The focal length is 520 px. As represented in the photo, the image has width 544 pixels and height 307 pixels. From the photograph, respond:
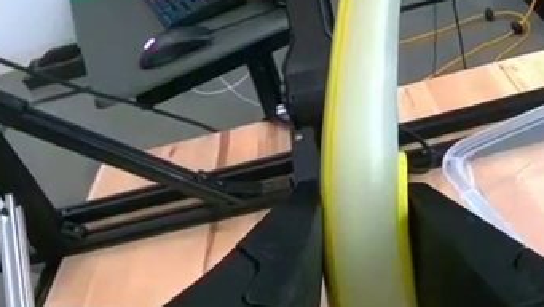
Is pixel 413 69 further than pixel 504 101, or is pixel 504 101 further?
pixel 413 69

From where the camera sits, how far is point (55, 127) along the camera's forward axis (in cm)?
55.7

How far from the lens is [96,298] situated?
0.589 m

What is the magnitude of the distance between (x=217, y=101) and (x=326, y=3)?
1.986 meters

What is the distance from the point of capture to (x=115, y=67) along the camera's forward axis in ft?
2.951

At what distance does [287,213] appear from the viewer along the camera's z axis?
0.089 metres

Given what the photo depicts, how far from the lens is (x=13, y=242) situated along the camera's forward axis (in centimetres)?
59.7

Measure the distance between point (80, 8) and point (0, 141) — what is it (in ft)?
2.476

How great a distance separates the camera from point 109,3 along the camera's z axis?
1194mm

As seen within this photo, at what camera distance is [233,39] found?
86.2cm

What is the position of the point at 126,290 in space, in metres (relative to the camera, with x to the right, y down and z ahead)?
(-0.154, 0.145, 0.586)

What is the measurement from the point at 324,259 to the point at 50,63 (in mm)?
3560

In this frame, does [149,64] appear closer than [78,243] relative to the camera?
No

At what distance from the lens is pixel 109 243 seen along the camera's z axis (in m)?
0.649

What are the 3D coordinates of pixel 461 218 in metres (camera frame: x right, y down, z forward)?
(0.031, 0.011, 0.084)

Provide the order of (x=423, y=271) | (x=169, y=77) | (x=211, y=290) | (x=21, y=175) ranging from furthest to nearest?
(x=169, y=77) > (x=21, y=175) > (x=423, y=271) > (x=211, y=290)

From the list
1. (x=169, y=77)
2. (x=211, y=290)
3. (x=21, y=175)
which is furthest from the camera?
(x=169, y=77)

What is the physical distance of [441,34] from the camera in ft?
7.977

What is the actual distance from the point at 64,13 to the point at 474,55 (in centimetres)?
256.6

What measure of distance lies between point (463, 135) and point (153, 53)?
51.2cm

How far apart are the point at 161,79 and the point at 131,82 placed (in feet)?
0.168

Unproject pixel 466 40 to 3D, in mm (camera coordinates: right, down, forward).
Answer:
(909, -524, 2308)

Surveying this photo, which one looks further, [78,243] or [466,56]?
[466,56]
